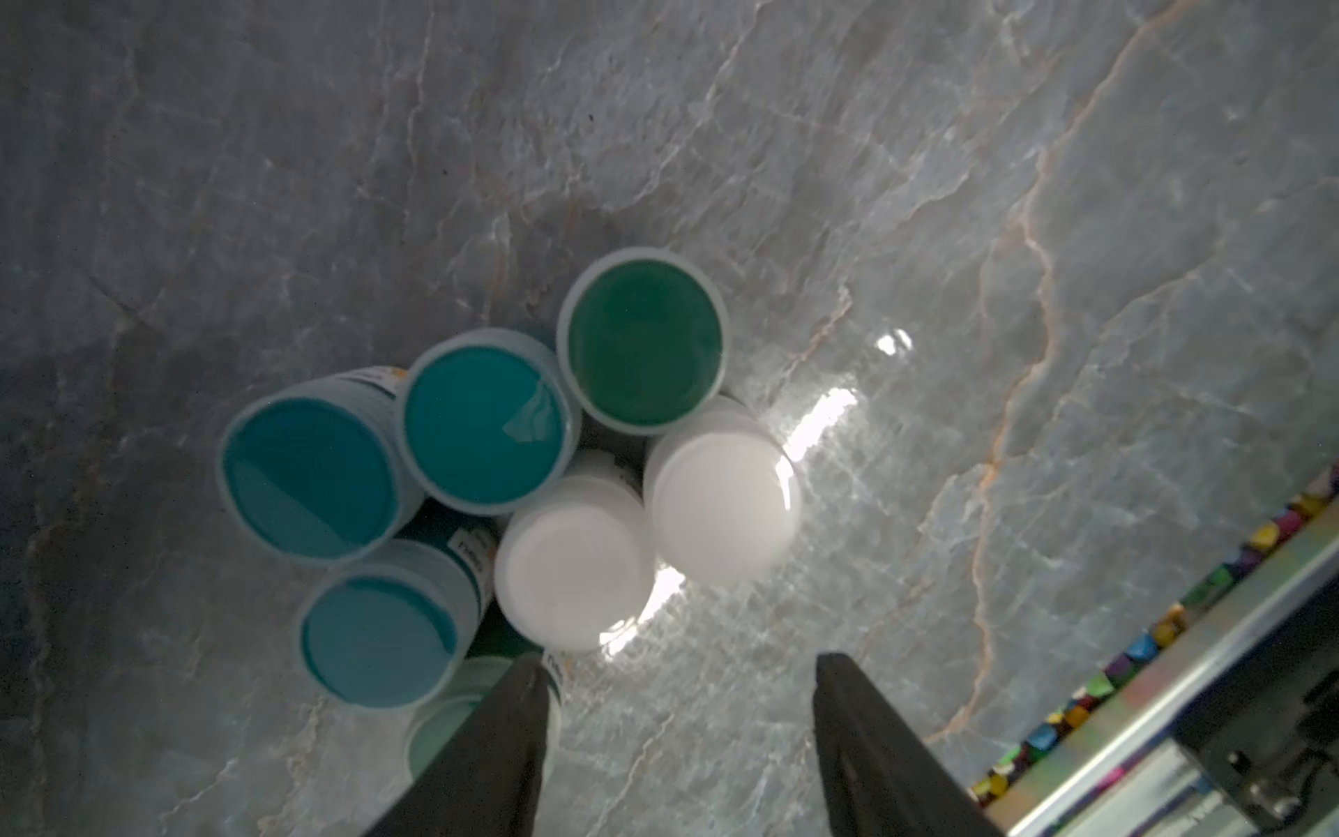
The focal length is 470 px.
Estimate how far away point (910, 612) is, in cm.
14.5
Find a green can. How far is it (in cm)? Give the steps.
Location: (644, 341)
Opposite edges: (556, 341), (726, 341)
Size in pixels = 726 − 556 = 170 px
Physical size ≈ 3.2 cm
Depth = focal length × physical size / size in pixels = 470 × 3.2 / 170 = 8.8 cm
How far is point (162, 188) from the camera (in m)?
0.104
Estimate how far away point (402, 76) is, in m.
0.103
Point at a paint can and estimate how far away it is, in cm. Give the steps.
Location: (486, 420)
Opposite edges: (449, 338), (520, 506)
Size in pixels = √((520 − 449)² + (506 − 338)²) = 182 px
Physical size ≈ 3.2 cm
Depth = focal length × physical size / size in pixels = 470 × 3.2 / 182 = 8.3 cm
